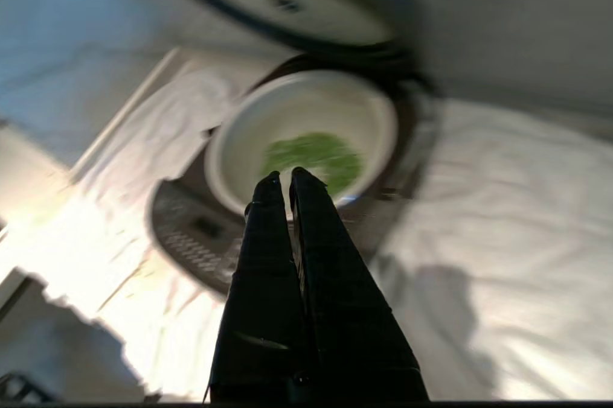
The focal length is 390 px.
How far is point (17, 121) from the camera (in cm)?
72.2
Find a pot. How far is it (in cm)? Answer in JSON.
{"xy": [296, 133], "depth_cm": 58.0}
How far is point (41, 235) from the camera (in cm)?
81.2
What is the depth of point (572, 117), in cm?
50.6
